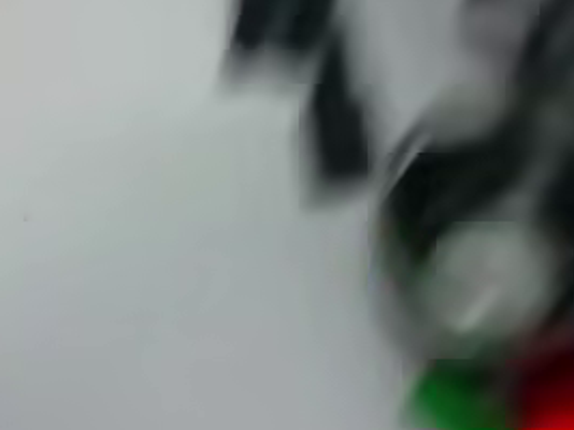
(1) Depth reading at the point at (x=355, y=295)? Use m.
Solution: 0.406 m.
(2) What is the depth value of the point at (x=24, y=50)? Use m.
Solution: 0.444 m.
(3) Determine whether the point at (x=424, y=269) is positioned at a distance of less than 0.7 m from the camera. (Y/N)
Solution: Y.
